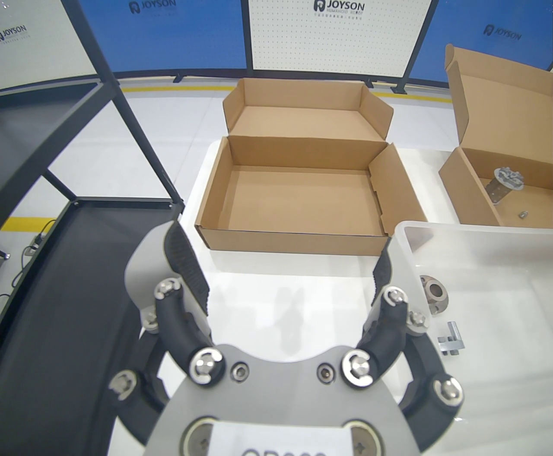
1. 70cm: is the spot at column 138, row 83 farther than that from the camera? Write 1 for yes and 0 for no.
1
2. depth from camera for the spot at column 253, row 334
25.9cm.
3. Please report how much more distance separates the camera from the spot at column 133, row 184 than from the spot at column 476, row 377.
91.4cm.
